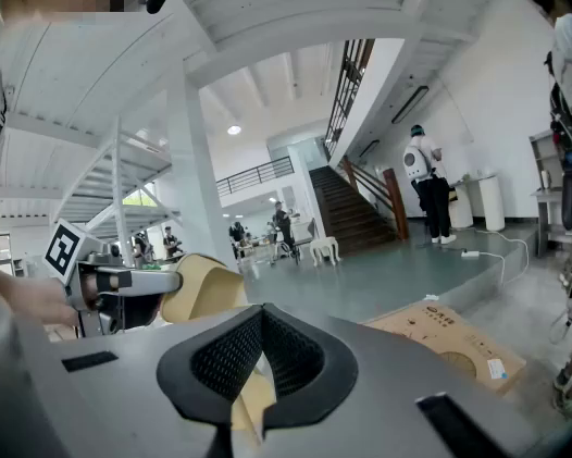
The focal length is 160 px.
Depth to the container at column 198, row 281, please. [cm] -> Roughly 18.9 cm from the viewpoint.
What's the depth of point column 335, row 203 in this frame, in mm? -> About 4262 mm from the camera.
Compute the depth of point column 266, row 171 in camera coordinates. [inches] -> The camera is 262.3 in from point column 266, row 171.
